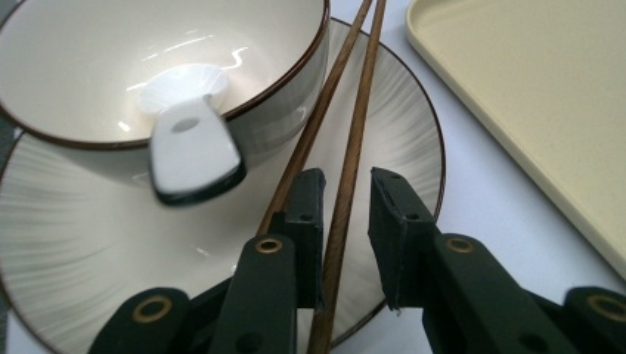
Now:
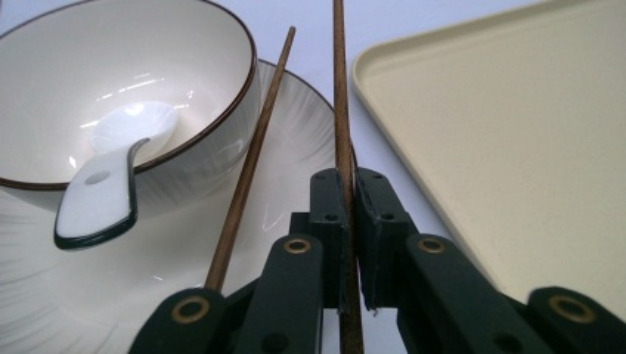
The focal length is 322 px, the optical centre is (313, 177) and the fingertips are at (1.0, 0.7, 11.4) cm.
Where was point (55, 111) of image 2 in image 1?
[100, 71]
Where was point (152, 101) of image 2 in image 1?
[198, 62]
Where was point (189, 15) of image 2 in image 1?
out of view
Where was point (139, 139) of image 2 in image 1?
[202, 95]
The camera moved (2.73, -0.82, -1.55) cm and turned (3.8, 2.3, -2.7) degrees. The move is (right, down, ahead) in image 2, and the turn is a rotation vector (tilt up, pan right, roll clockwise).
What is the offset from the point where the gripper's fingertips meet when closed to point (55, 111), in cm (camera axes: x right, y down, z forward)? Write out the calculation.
Match in image 1: (100, 71)
Lens distortion: small
With the camera's turn undone = (100, 71) rotated by (-3.8, -2.3, 2.7) degrees = (90, 81)
Disparity in x = 90 - 55 = 35 px
Pixels from centre = 90 - 313 = -223 px
Depth = (focal length · move right - pixels from centre · move ahead) / disparity = (322 · 2.73 - (-223) · (-1.55)) / 35 = (879.06 - 345.65) / 35 = 533.41 / 35 = 15.2 cm
Right of the camera = (x - centre x) · depth / focal length = (55 - 313) · 15.2 / 322 = -12.2 cm
Down from the camera = (y - centre y) · depth / focal length = (111 - 177) · 15.2 / 322 = -3.1 cm
Offset = (right, down, depth) - fingertips = (-12.2, -3.1, 15.2) - (1.0, 0.7, 11.4) = (-13.2, -3.8, 3.8) cm
Would the fingertips close on that exact spot? no
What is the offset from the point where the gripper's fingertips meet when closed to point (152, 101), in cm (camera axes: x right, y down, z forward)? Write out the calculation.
Match in image 1: (198, 62)
Lens distortion: small
With the camera's turn undone = (198, 62) rotated by (-3.8, -2.3, 2.7) degrees = (191, 79)
Disparity in x = 191 - 152 = 39 px
Pixels from centre = 191 - 313 = -122 px
Depth = (focal length · move right - pixels from centre · move ahead) / disparity = (322 · 2.73 - (-122) · (-1.55)) / 39 = (879.06 - 189.1) / 39 = 689.96 / 39 = 17.7 cm
Right of the camera = (x - centre x) · depth / focal length = (152 - 313) · 17.7 / 322 = -8.8 cm
Down from the camera = (y - centre y) · depth / focal length = (101 - 177) · 17.7 / 322 = -4.2 cm
Offset = (right, down, depth) - fingertips = (-8.8, -4.2, 17.7) - (1.0, 0.7, 11.4) = (-9.8, -4.9, 6.3) cm
Would the fingertips close on that exact spot? no
